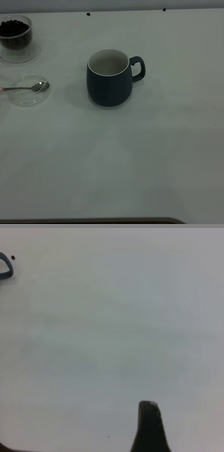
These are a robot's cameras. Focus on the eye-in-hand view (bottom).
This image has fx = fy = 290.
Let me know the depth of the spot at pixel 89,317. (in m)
0.550
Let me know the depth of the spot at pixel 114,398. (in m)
0.477
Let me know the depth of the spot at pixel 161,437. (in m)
0.094
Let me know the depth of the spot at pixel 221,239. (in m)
0.679
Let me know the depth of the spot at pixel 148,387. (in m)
0.491
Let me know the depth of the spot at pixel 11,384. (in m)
0.474
